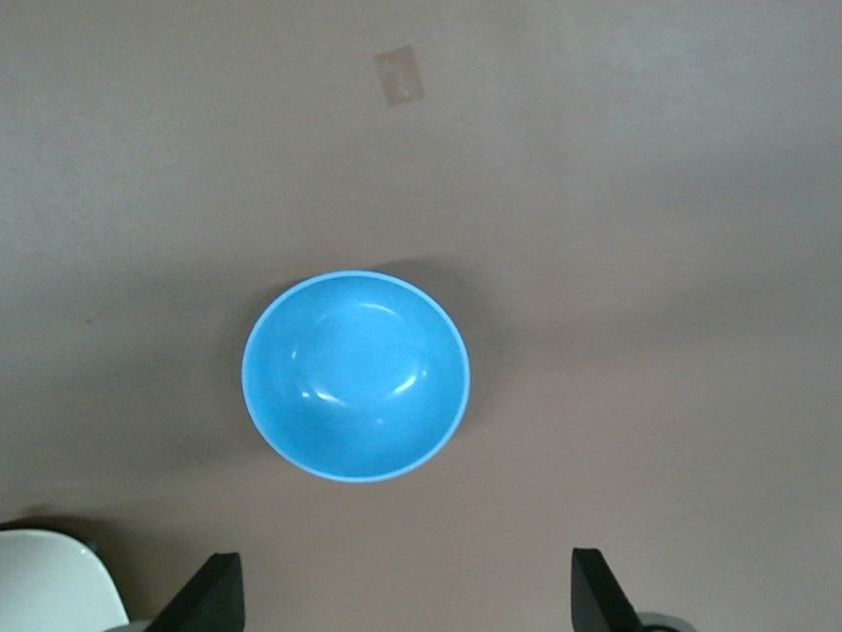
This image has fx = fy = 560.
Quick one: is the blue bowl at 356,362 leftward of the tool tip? Yes.
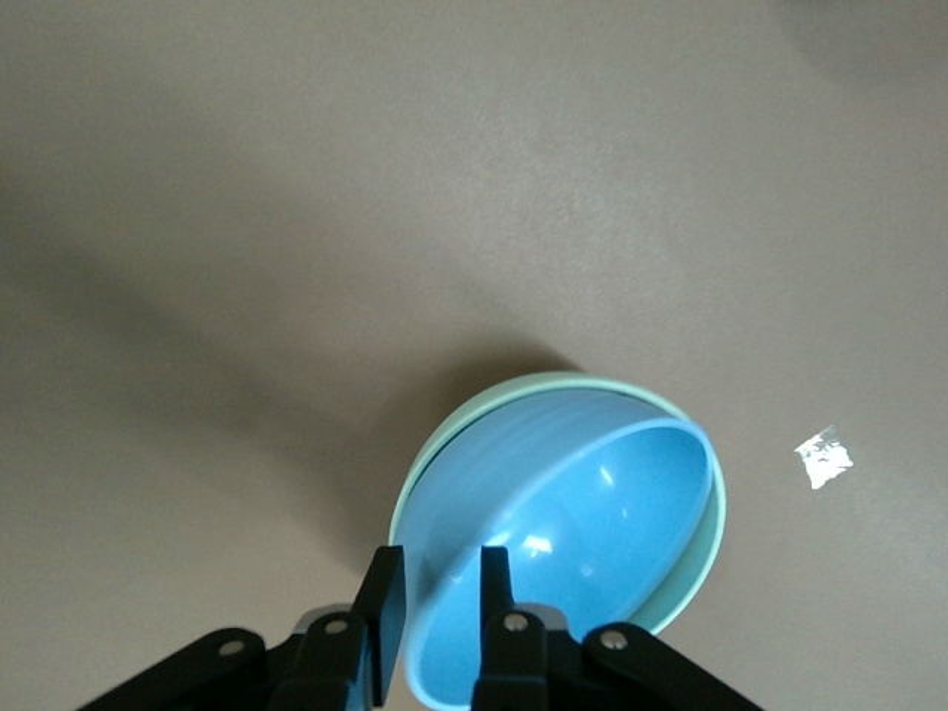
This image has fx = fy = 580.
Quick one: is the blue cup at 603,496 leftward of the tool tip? No.
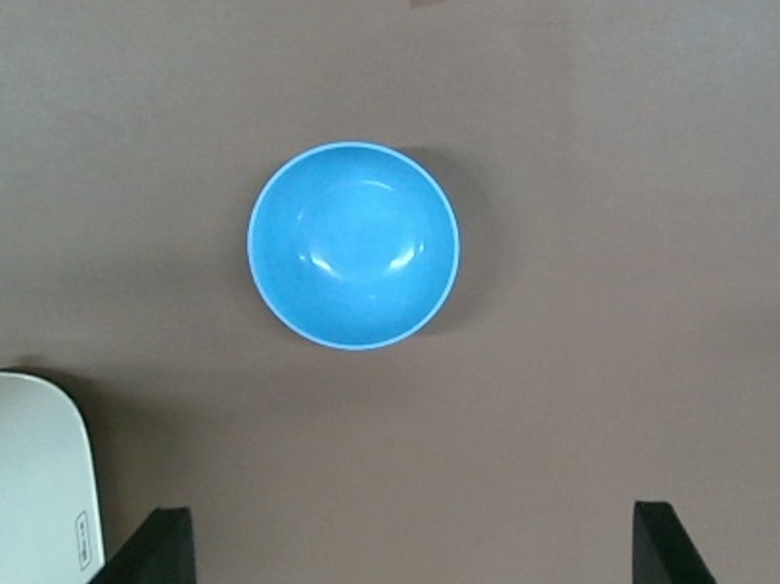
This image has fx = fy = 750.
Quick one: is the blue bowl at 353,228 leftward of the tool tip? Yes.
